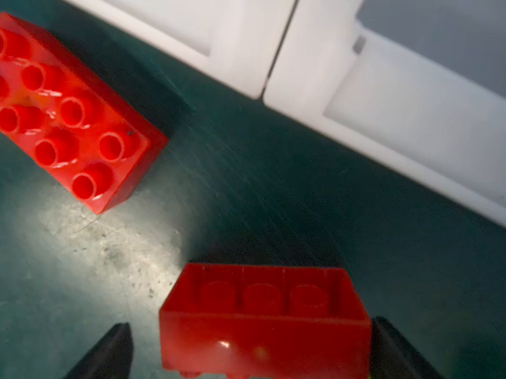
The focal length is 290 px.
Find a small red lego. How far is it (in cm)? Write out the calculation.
Position in the image: (281, 323)
Endpoints: (159, 322), (371, 329)
Size in the image = sqrt((371 - 159)^2 + (329 - 322)^2) = 212 px
Actual size: about 6.1 cm
Depth = focal length * actual size / size in the image = 290 * 6.1 / 212 = 8.3 cm
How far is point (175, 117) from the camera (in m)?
0.114
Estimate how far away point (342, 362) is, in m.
0.084
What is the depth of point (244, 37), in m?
0.073
